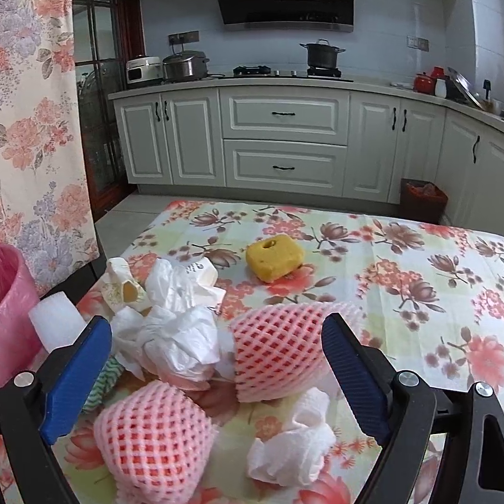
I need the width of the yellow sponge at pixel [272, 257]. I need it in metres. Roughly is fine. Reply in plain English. The yellow sponge at pixel [272, 257] measures 0.07 m across.
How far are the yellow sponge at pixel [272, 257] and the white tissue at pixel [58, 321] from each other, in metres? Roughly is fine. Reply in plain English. The 3D distance between the yellow sponge at pixel [272, 257] and the white tissue at pixel [58, 321] comes to 0.26 m.
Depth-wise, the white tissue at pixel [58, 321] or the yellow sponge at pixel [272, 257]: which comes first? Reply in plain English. Of the white tissue at pixel [58, 321] and the yellow sponge at pixel [272, 257], the lower depth value goes to the white tissue.
